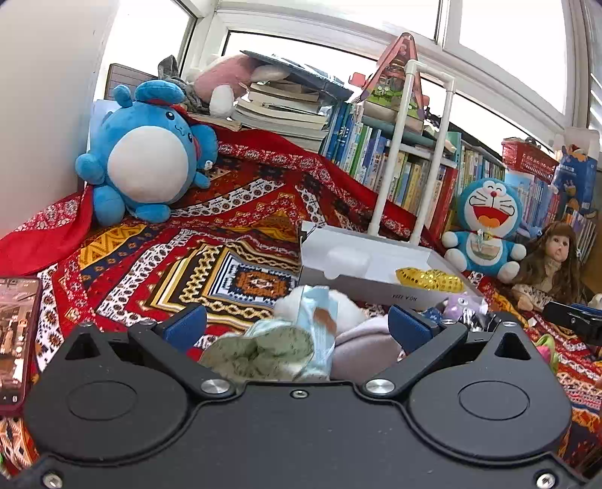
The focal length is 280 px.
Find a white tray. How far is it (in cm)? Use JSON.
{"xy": [408, 294], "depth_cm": 35.7}
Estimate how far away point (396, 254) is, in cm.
57.1
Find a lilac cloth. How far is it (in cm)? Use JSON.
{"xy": [363, 352], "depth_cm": 21.3}
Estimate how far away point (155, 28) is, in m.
0.440
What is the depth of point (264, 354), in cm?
17.8
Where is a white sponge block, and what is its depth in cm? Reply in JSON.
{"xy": [347, 258], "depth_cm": 36.7}
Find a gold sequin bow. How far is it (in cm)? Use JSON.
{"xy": [429, 279], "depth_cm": 38.0}
